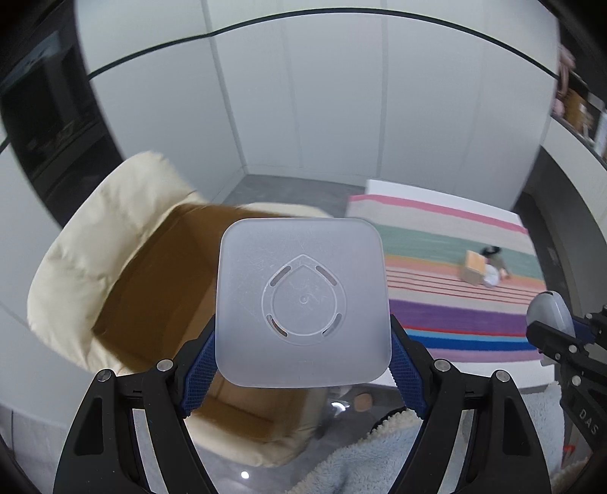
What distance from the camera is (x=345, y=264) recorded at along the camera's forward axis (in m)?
0.108

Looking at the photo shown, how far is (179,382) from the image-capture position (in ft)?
0.215

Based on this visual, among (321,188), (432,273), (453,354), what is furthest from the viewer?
(321,188)

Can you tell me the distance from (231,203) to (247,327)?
4.669ft

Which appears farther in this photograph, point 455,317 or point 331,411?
point 331,411

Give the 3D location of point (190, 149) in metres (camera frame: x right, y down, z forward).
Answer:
(-0.581, -0.563, 1.024)

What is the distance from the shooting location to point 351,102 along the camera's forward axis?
962 millimetres

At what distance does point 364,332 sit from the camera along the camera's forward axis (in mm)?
99

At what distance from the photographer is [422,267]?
0.456m

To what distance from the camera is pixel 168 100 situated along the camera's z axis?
2.530 feet

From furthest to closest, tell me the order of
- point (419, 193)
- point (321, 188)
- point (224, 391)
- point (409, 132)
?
point (321, 188)
point (409, 132)
point (419, 193)
point (224, 391)

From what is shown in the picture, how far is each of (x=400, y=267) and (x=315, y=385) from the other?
424 millimetres

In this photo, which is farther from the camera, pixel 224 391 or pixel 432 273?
pixel 432 273

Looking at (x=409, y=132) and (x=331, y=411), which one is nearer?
(x=331, y=411)

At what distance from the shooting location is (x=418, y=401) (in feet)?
0.208

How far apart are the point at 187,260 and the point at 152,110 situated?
0.820 m

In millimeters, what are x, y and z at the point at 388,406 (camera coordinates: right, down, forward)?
(301, 517, 652)

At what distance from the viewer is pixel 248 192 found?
1446mm

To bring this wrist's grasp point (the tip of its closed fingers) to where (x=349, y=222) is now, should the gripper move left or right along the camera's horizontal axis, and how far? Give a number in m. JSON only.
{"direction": "right", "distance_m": 0.024}

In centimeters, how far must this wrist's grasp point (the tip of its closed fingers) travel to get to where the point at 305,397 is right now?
32.3

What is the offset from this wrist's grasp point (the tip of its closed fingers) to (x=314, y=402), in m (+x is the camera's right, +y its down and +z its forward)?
(0.024, 0.233, 0.240)

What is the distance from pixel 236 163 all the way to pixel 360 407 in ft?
5.014

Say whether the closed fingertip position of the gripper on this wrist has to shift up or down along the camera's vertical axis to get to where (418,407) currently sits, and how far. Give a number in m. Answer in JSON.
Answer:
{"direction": "down", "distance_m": 0.018}

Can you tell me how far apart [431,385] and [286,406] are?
0.365 metres

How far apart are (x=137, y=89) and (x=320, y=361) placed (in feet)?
3.691

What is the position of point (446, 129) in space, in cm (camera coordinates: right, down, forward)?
(72.1, -63.4, 87.0)

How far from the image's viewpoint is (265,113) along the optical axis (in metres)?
1.160
